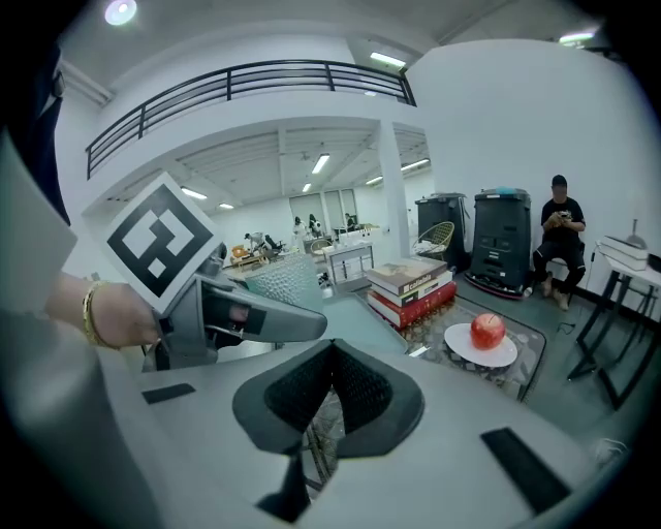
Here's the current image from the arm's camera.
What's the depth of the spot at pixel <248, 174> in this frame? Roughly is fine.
11 ft

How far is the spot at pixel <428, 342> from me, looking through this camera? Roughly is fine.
1 ft

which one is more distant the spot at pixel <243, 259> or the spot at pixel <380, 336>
The spot at pixel <243, 259>

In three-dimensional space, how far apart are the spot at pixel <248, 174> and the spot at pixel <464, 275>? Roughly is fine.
16 ft

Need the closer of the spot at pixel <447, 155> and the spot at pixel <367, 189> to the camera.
The spot at pixel <447, 155>

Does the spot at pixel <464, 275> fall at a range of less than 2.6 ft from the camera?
Nope

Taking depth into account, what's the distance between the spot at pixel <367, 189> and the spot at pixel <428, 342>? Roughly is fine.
25 ft

